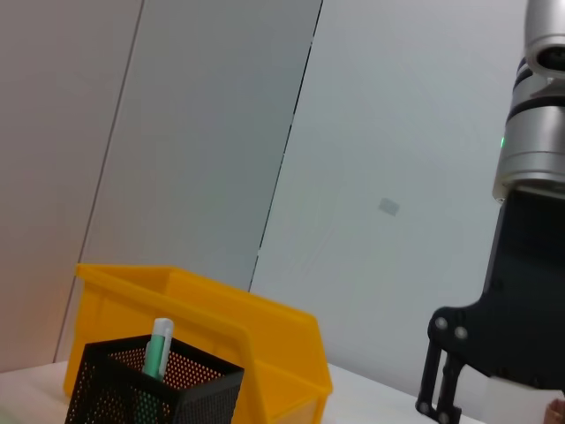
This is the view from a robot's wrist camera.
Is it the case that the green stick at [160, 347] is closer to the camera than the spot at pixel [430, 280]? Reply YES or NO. YES
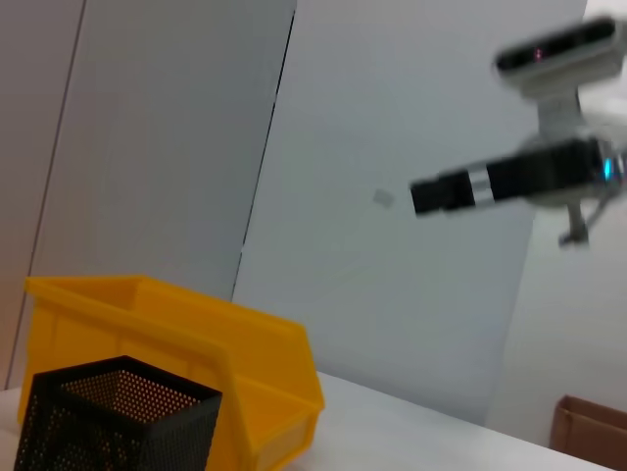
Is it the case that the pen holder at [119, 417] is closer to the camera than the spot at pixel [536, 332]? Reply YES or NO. YES
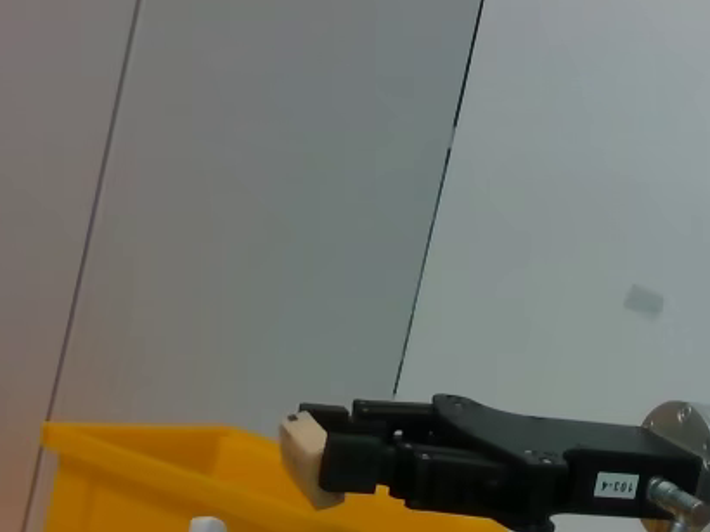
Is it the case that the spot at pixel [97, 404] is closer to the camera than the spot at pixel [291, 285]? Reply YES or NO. YES
